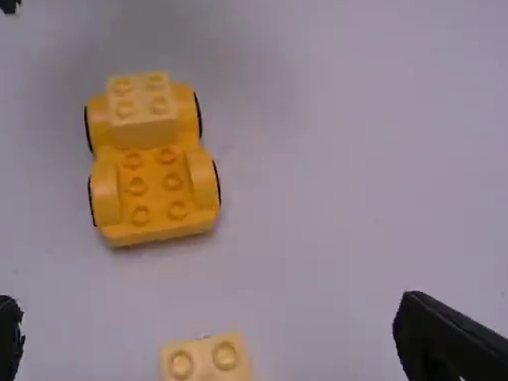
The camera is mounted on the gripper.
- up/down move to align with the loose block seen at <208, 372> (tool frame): Down 5 centimeters.
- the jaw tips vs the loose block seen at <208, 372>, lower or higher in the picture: Higher.
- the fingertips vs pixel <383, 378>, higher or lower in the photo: Higher.
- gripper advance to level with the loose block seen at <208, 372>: 2 centimeters.
